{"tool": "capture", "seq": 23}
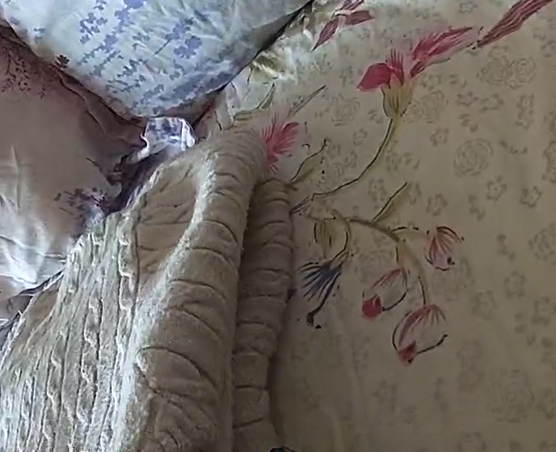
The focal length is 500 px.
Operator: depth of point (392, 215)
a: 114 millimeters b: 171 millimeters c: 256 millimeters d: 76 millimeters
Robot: b
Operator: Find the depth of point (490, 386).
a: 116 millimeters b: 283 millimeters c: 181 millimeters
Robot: a
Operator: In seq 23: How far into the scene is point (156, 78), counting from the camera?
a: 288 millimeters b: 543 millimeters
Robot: a
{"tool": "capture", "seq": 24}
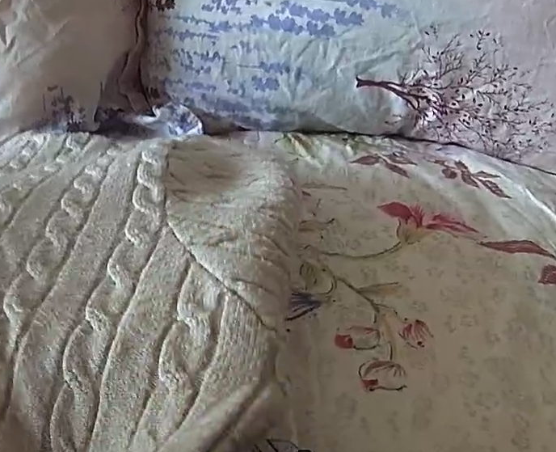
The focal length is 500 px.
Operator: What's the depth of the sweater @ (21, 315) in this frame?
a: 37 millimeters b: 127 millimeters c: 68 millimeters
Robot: b
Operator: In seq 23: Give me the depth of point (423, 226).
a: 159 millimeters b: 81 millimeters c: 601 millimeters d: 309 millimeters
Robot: a
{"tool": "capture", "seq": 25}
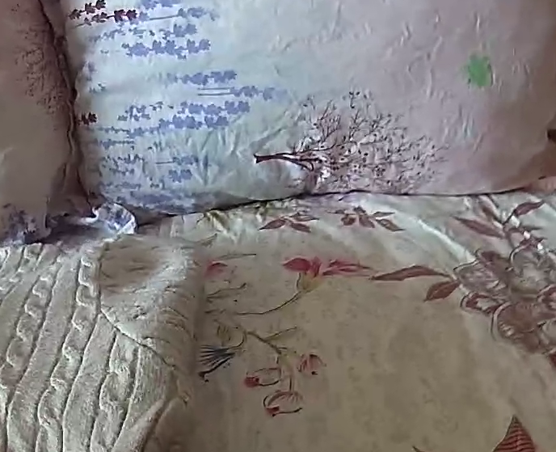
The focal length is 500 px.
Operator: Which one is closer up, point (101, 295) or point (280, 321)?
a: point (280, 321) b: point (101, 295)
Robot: b
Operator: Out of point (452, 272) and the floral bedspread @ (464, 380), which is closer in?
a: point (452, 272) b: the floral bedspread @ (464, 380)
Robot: b
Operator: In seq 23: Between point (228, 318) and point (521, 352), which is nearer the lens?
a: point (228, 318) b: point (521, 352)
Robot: b
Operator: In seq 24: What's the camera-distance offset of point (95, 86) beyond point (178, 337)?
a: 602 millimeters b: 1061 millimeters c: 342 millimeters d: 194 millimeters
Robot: d
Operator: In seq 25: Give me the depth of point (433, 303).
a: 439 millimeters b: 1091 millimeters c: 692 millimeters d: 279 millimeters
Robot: d
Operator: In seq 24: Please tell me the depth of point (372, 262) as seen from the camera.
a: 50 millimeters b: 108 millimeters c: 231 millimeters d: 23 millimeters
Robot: c
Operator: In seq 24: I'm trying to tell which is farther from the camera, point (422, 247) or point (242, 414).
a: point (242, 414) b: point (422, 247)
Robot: b
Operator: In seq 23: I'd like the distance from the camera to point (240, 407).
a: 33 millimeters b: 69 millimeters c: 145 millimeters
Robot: c
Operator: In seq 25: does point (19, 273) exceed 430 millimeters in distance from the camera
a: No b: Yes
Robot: a
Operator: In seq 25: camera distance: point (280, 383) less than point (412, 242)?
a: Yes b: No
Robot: a
